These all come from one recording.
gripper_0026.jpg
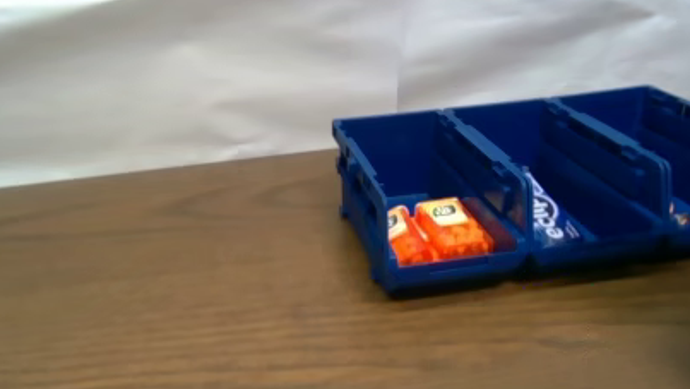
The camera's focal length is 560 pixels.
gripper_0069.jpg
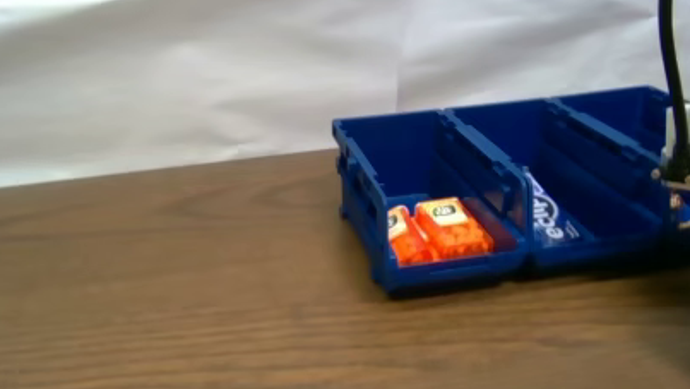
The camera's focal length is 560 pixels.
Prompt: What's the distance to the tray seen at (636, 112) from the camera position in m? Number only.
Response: 0.544

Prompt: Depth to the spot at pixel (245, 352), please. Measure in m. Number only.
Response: 0.351

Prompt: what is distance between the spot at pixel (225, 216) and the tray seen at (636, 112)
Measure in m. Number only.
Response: 0.389

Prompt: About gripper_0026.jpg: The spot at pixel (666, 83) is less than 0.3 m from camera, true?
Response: No

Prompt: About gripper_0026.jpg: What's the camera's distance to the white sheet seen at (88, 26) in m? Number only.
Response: 0.526

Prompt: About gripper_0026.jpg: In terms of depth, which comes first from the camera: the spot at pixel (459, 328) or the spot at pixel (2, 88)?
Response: spot at pixel (459, 328)

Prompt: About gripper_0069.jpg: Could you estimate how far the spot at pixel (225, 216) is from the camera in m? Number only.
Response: 0.512

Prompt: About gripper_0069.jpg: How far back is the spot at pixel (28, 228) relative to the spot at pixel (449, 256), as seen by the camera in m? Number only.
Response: 0.090

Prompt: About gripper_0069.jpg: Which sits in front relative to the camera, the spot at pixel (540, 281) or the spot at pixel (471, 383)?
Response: spot at pixel (471, 383)

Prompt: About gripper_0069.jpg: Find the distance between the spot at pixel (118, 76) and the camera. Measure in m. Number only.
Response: 0.551

